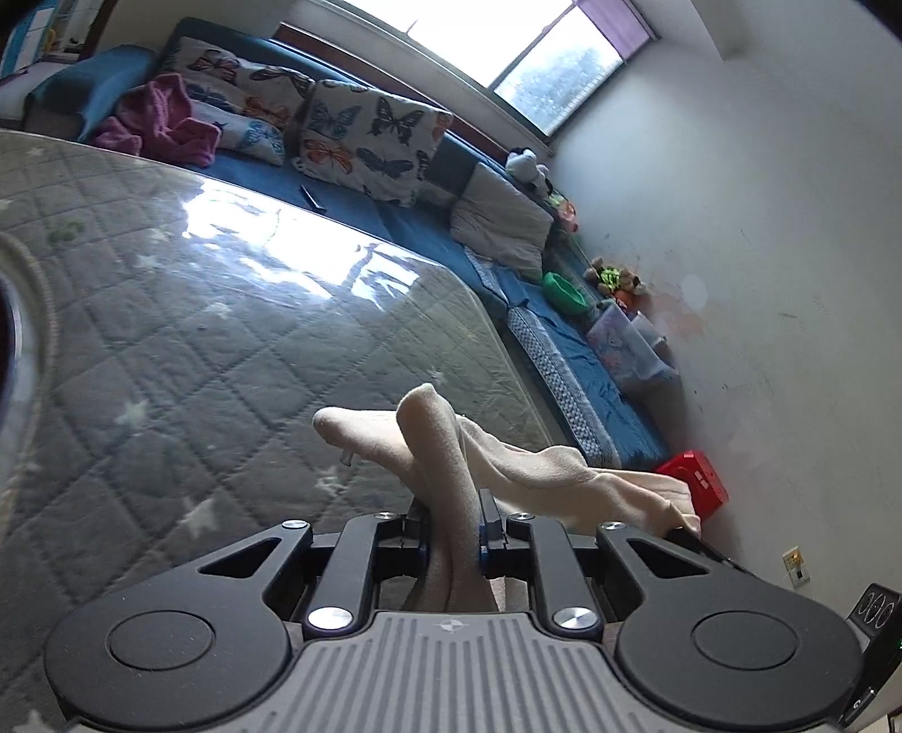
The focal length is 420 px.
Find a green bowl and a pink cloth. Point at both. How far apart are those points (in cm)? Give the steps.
Green bowl: at (558, 291), depth ~ 193.4 cm
Pink cloth: at (155, 126), depth ~ 74.1 cm
Difference in the image plane ~ 135.2 cm
Depth difference = 193.4 - 74.1 = 119.3 cm
Distance = sqrt(difference in the image plane**2 + depth difference**2) = sqrt(135.2**2 + 119.3**2) = 180.3 cm
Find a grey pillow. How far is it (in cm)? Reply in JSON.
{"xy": [496, 220], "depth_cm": 194.6}
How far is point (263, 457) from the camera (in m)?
0.227
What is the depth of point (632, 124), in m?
2.136
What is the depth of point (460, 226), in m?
1.857
